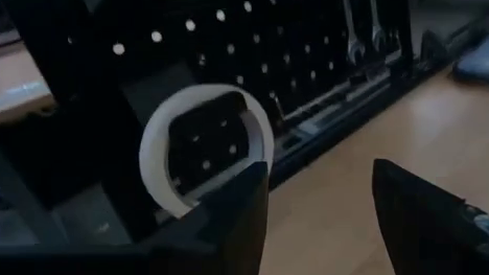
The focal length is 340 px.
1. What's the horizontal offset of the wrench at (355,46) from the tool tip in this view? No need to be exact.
right 0.08 m
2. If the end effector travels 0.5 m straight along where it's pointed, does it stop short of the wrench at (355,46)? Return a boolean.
false
